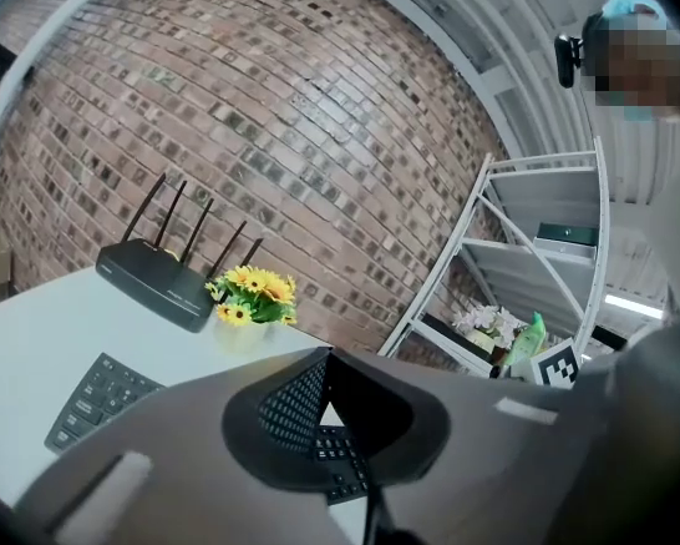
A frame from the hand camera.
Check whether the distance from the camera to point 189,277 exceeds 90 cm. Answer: no
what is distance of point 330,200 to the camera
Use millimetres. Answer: 581 mm.
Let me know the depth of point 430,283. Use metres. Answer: 0.761 m.
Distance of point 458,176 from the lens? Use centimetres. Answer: I'd say 77.9 cm.
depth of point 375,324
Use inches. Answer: It's 30.7 in away.
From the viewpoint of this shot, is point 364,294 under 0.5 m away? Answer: no
